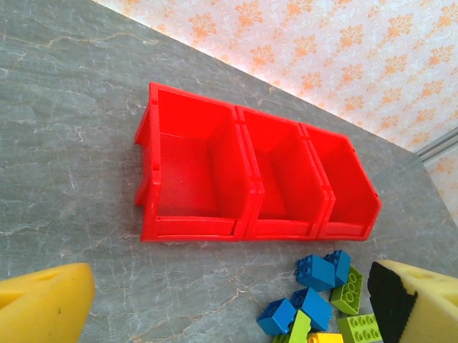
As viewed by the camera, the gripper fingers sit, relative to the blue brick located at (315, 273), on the left.
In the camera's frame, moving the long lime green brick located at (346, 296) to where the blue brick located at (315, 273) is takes 4.6 cm to the left, 3.8 cm up and 1.7 cm back.
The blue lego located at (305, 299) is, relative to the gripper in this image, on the right.
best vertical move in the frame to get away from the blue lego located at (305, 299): up
